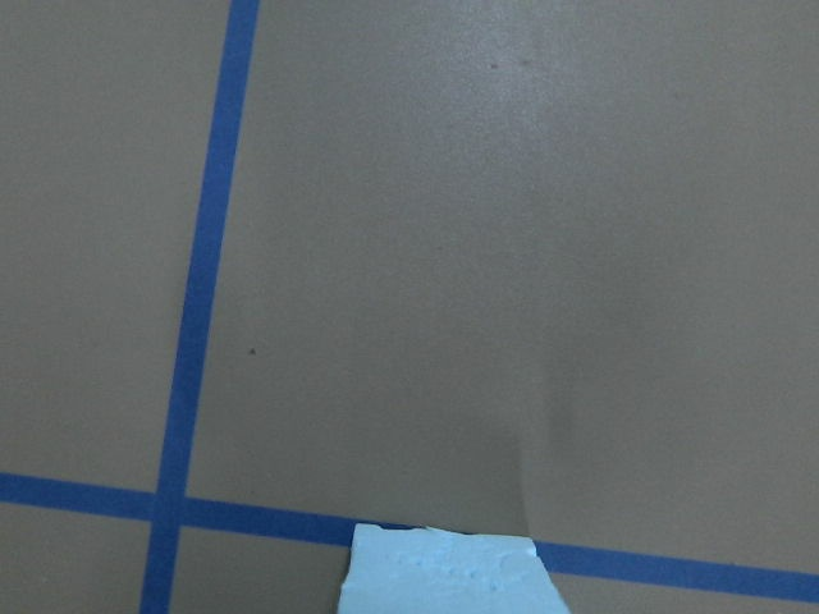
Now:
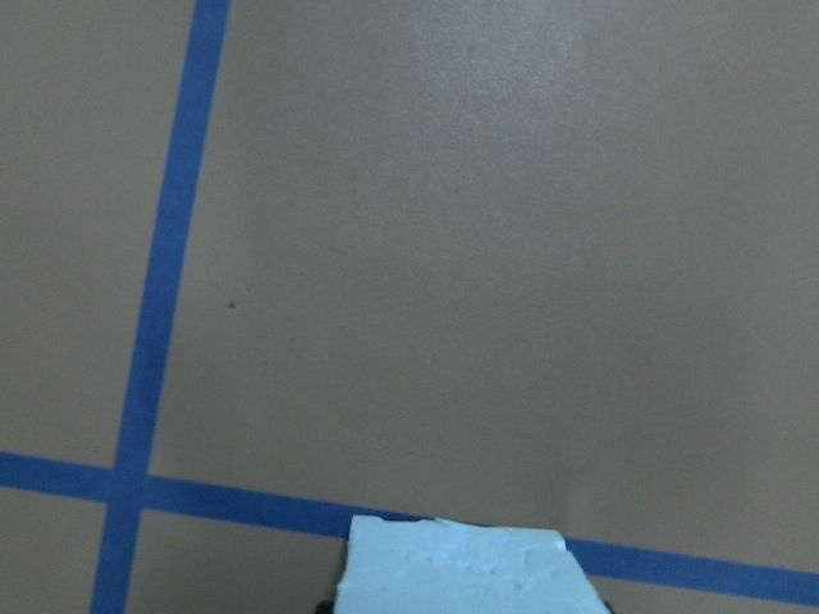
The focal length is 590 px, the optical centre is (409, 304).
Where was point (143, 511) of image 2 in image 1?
[182, 527]
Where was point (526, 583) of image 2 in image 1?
[498, 580]
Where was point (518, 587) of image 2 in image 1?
[491, 583]
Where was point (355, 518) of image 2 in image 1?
[357, 527]
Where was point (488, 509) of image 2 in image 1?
[472, 518]
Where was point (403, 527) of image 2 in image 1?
[398, 535]
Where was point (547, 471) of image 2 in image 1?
[521, 484]
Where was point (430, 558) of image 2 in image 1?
[420, 561]
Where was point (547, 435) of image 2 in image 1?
[520, 453]
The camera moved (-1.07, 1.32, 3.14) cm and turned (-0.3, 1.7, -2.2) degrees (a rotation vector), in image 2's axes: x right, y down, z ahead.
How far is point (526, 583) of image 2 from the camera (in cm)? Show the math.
Match in image 1: (498, 580)
Lens distortion: small
With the camera's turn undone = (498, 580) rotated by (0.3, -1.7, 2.2) degrees = (469, 578)
Shift in x = 469 - 526 = -57 px
Pixels from centre = 469 - 409 = 60 px
Depth = (focal length * move right - pixels from centre * move ahead) / shift = (590 * (-1.07) - 60 * 3.14) / (-57) = (-631.3 - 188.4) / (-57) = -819.7 / (-57) = 14.4 cm
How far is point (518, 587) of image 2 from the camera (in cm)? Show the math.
Match in image 1: (491, 583)
Lens distortion: small
With the camera's turn undone = (491, 583) rotated by (0.3, -1.7, 2.2) degrees = (462, 581)
Shift in x = 462 - 518 = -56 px
Pixels from centre = 462 - 409 = 53 px
Depth = (focal length * move right - pixels from centre * move ahead) / shift = (590 * (-1.07) - 53 * 3.14) / (-56) = (-631.3 - 166.42) / (-56) = -797.72 / (-56) = 14.2 cm
